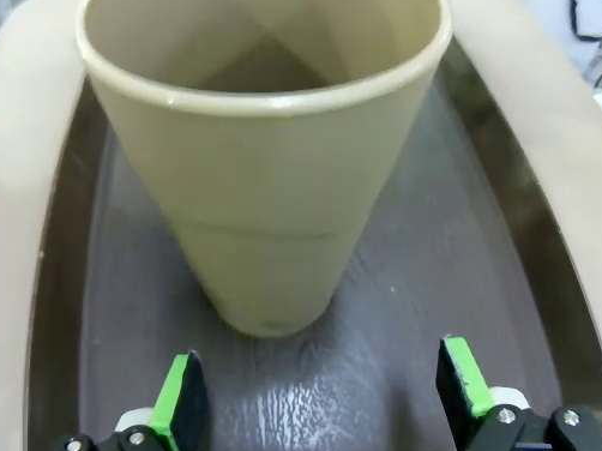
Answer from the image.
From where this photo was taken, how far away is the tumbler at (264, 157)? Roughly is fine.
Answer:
approx. 77 millimeters
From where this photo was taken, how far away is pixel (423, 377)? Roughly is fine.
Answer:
approx. 198 millimeters
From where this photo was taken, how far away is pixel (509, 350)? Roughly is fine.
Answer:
approx. 206 millimeters
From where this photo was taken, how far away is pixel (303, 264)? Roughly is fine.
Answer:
approx. 127 millimeters
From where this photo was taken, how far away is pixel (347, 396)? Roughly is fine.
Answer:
approx. 192 millimeters
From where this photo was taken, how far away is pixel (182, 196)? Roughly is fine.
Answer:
approx. 95 millimeters
